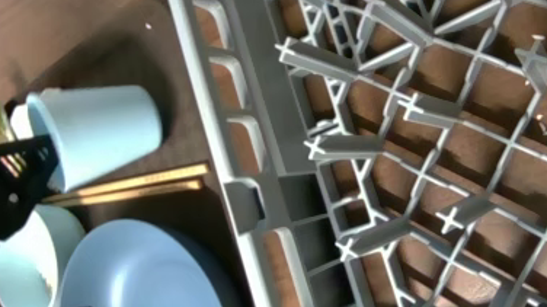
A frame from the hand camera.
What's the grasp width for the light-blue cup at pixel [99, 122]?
I'd put it at 8.3 centimetres.
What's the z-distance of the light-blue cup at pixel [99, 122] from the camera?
Around 36.1 centimetres.
